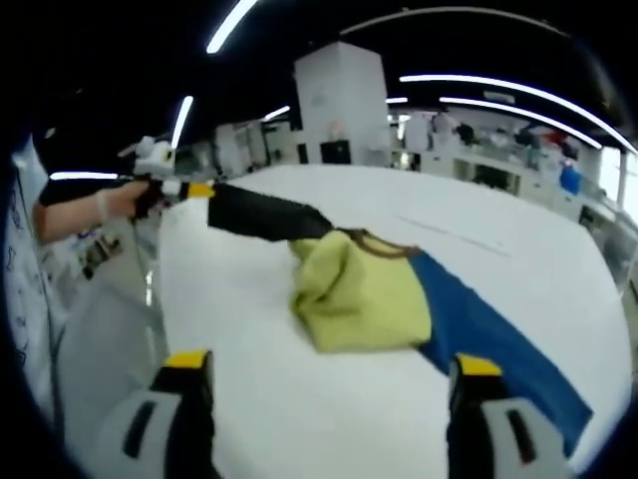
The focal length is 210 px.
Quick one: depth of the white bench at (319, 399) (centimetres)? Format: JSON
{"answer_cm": 17.9}
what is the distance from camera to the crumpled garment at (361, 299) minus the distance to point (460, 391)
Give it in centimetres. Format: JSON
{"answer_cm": 21.8}
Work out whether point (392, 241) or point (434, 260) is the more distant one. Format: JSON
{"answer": "point (392, 241)"}
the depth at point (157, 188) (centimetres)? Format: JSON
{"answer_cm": 26.3}
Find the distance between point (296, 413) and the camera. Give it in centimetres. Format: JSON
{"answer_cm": 16.7}
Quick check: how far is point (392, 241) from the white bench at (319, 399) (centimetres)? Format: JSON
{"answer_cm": 33.3}
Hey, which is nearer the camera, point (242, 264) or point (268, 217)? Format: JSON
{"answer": "point (268, 217)"}
